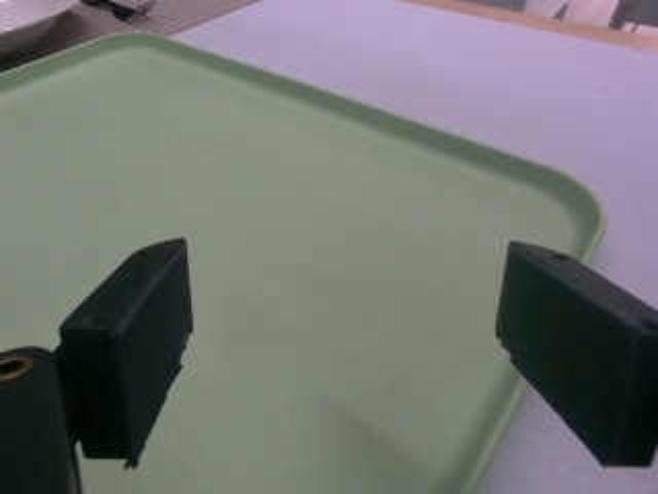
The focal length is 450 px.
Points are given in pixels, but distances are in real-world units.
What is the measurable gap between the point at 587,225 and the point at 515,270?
13.2cm

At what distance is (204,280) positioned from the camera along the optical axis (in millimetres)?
187

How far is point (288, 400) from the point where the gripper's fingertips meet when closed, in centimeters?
6.2

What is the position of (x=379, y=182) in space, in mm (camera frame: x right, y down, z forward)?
(26, -34, 234)

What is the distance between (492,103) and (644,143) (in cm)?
8.9

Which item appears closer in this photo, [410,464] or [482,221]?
[410,464]

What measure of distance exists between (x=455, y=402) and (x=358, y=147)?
0.503 feet

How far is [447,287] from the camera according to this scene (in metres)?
0.186

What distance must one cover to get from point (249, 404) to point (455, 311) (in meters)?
0.086

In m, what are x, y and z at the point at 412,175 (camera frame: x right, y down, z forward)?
(0.043, -0.037, 0.237)

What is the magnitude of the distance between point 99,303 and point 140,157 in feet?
0.664

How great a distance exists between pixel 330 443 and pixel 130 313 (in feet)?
0.310

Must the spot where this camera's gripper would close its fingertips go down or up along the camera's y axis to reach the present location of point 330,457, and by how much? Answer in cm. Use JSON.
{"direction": "down", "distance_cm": 5.9}

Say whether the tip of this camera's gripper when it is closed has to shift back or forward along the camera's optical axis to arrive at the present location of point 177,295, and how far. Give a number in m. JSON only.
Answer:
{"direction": "back", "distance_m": 0.024}

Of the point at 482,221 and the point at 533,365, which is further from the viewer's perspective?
the point at 482,221

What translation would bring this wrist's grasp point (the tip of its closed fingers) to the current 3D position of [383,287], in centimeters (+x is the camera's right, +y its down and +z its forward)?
(2.0, 1.0, 7.3)

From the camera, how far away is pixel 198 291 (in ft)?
0.601

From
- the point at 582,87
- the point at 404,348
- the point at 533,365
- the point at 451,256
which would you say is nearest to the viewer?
the point at 533,365

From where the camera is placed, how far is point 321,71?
33.6 centimetres

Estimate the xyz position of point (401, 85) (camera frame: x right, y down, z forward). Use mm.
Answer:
(51, -114, 317)

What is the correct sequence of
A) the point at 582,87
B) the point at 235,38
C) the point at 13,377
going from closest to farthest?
the point at 13,377 → the point at 582,87 → the point at 235,38

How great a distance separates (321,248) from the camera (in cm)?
20.1

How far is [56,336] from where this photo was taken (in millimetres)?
165

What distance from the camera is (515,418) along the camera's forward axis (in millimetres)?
152

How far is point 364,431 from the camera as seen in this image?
144mm

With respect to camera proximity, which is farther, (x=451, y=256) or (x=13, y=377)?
(x=451, y=256)

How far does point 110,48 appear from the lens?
13.98 inches
